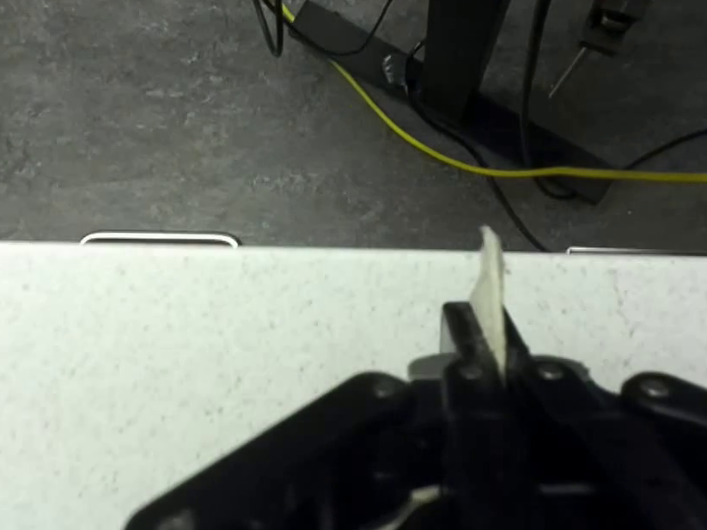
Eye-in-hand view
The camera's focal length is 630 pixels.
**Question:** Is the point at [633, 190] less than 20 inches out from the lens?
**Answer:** no

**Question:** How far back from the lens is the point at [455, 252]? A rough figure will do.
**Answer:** Looking through the camera, the point at [455, 252] is about 11 inches away.

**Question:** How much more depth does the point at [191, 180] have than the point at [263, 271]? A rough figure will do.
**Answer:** From the camera, the point at [191, 180] is more distant than the point at [263, 271] by 38 inches.

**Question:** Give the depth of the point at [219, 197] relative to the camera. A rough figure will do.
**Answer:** The point at [219, 197] lies at roughly 49 inches from the camera.

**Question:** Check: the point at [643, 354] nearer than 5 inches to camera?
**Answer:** no

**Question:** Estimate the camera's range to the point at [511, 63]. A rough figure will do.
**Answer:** The camera depth at the point at [511, 63] is 45 inches.

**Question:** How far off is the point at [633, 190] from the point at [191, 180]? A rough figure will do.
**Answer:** The distance from the point at [191, 180] to the point at [633, 190] is 33 inches.

